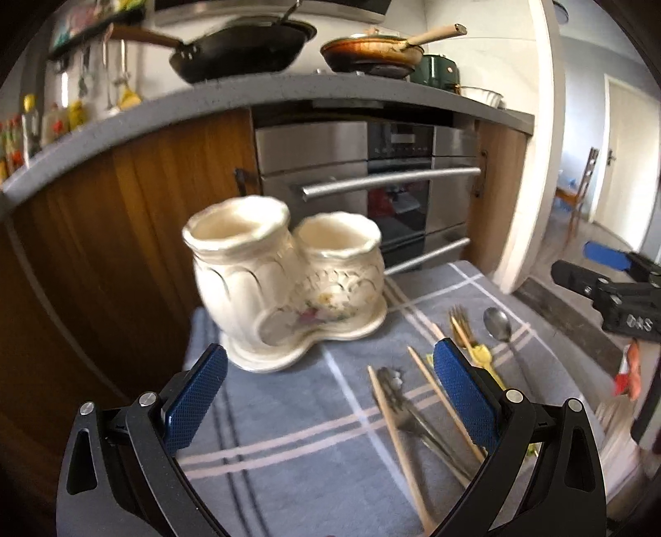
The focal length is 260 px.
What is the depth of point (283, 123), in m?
0.354
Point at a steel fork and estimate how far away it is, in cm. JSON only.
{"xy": [417, 417], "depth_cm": 19.6}
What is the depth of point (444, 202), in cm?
61.2
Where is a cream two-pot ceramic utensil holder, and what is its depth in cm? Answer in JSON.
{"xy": [285, 285], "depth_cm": 19.1}
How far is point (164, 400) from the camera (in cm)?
6.4
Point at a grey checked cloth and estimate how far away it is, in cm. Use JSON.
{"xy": [298, 417], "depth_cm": 20.4}
